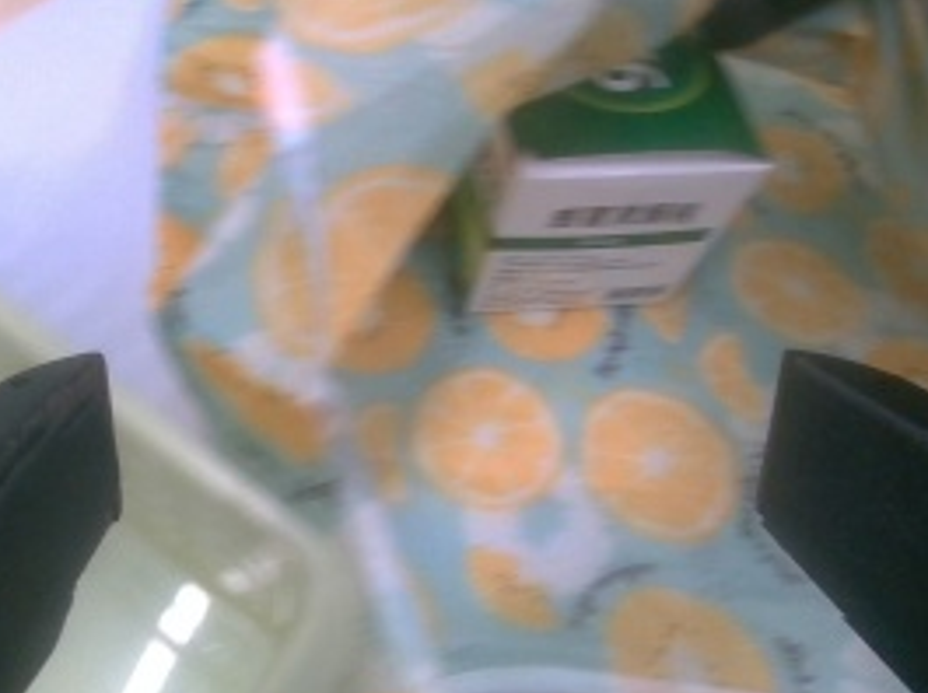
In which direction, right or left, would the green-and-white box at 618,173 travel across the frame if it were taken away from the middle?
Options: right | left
right

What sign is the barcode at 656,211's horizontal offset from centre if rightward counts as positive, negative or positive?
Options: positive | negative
positive

